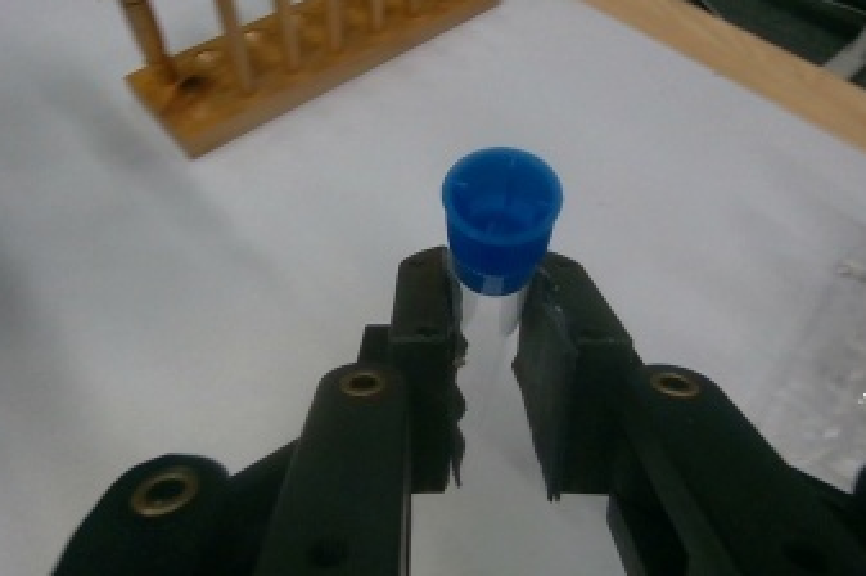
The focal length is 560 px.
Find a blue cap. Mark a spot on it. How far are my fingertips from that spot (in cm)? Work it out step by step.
Where the fingertips would meet: pixel (474, 299), depth ≈ 11.2 cm
Blue cap: pixel (502, 183), depth ≈ 7.0 cm
Forward = object depth - fingertip depth = 7.0 - 11.2 = -4.2 cm
Right of the fingertips ≈ 0.0 cm
Down from the fingertips ≈ -1.7 cm
Straight-line distance = √(forward² + right² + down²) = √((-4.2)² + 0.0² + (-1.7)²) = 4.5 cm
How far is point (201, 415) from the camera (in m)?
0.22
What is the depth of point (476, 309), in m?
0.09
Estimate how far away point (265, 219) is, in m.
0.28
